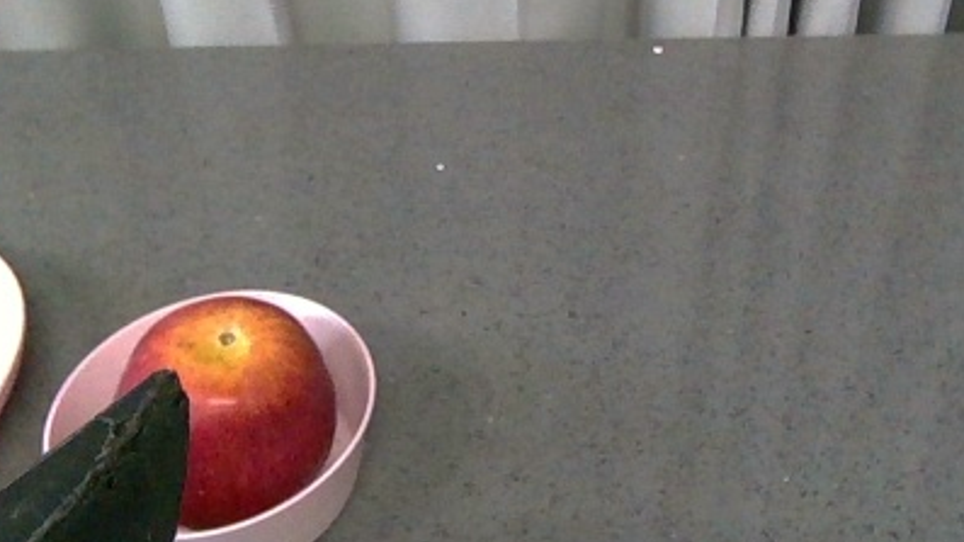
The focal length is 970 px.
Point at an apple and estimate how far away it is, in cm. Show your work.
Position in the image: (251, 370)
Edge pixels: (184, 304), (282, 500)
Span in the image = sqrt((282 - 184)**2 + (500 - 304)**2) = 219 px
Real span ~ 8.0 cm
Depth = focal length * real span / span in the image = 970 * 8.0 / 219 = 35.4 cm
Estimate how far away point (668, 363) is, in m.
0.431
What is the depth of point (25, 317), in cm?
43.7
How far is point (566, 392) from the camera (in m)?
0.416
